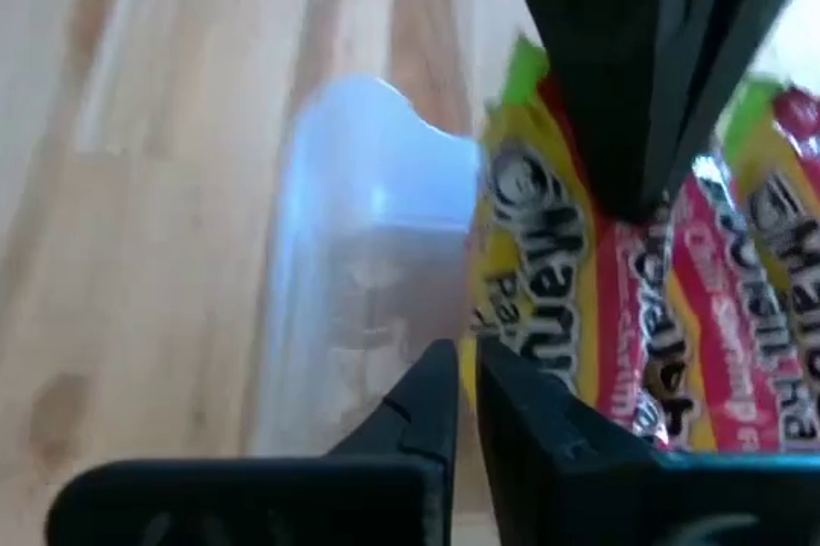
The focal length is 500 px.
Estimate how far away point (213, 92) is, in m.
0.23
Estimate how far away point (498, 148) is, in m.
0.12
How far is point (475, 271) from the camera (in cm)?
11.8
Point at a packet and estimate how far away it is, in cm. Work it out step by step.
Position in the image: (568, 265)
Endpoints: (473, 236), (669, 244)
Size in pixels = √((669 − 473)² + (244 − 236)²) = 196 px
True size ≈ 4.4 cm
Depth = focal length × true size ÷ size in pixels = 500 × 4.4 ÷ 196 = 11.2 cm
